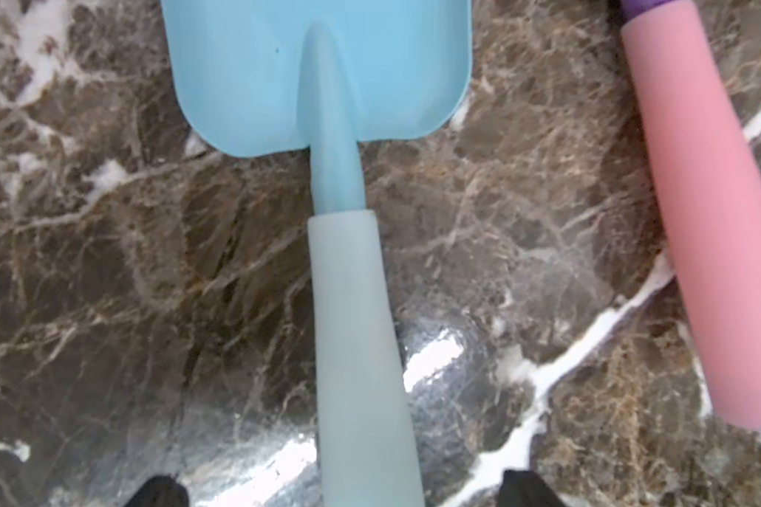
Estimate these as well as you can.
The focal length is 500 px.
Question: Suppose the picture were reflected as in a mirror. Where would the gripper sit relative to the pink handle, right or left?
Answer: Right

Question: If the right half of the photo were blacked out, could you still see the pink handle?
Answer: No

